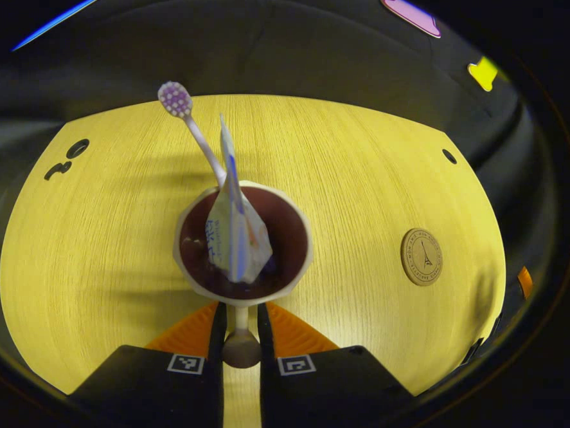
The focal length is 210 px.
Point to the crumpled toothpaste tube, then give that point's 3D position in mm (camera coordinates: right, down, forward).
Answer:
[236,234], at (-20, 10, 82)

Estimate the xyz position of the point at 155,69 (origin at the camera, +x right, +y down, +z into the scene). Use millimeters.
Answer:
(-194, -277, 206)

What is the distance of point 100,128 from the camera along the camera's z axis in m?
0.231

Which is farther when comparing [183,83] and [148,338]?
[183,83]

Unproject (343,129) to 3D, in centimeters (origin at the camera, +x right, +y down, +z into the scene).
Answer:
(11.2, -17.0, 33.6)

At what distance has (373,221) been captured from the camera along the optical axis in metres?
0.246

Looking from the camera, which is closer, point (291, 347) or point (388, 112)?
point (291, 347)

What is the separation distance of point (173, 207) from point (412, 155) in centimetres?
44.2

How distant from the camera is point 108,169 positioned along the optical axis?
0.197 m

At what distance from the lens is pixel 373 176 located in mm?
289

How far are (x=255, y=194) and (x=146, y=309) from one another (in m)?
0.155

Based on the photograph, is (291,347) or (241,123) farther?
(241,123)

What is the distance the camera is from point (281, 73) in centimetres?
28.6

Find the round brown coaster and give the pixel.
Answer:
[421, 257]

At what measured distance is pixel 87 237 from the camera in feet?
0.491

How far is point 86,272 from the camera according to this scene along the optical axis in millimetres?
132

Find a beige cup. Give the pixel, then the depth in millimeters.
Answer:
[291,229], 124 millimeters

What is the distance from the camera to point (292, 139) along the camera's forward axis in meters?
0.290

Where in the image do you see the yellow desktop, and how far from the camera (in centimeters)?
[90,234], 15.3 centimeters

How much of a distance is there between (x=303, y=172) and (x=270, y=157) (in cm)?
4.9

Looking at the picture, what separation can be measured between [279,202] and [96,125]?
1.342ft

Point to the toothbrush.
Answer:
[195, 133]
